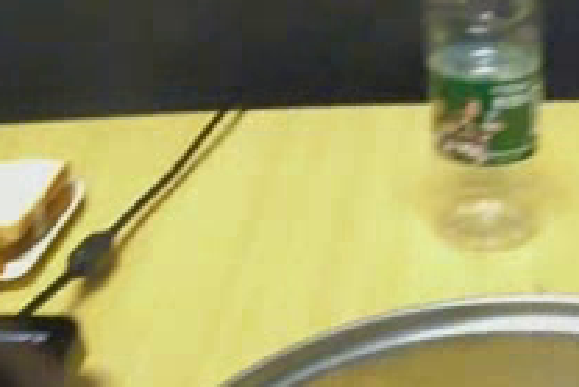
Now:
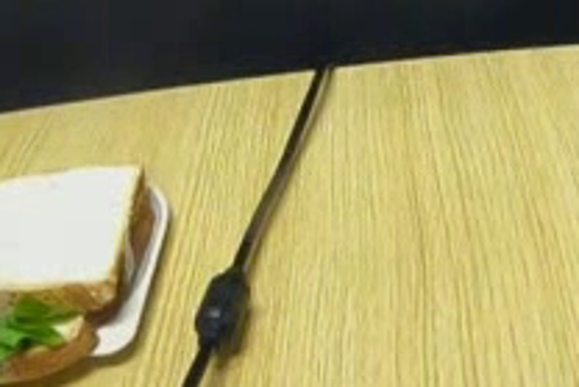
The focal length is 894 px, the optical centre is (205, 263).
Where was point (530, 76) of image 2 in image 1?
[387, 123]
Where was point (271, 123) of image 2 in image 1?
[178, 142]
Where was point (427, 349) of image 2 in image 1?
[217, 294]
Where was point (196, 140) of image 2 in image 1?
[121, 149]
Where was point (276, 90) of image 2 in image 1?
[194, 121]
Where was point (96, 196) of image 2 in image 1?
[29, 174]
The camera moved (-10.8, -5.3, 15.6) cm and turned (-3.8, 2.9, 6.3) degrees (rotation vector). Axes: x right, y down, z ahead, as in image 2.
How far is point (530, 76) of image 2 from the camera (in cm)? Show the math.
Match in image 1: (387, 123)
Lens distortion: too large to triangulate
Estimated depth ~ 52.6 cm
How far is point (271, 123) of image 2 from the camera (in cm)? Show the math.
Match in image 1: (178, 142)
Lens distortion: too large to triangulate
Estimated depth ~ 54.1 cm
